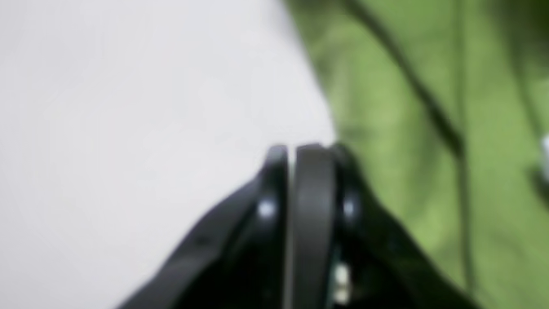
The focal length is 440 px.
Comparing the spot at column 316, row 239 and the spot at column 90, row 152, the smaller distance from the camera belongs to the spot at column 316, row 239.
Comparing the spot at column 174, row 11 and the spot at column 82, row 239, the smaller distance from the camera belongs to the spot at column 174, row 11.
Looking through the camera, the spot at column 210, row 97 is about 12 centimetres away.
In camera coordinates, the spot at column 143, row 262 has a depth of 14 centimetres.
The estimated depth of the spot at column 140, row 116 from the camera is 12 centimetres.
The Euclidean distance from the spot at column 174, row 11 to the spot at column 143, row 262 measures 7 centimetres.
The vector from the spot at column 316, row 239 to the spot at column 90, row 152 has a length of 7 centimetres.
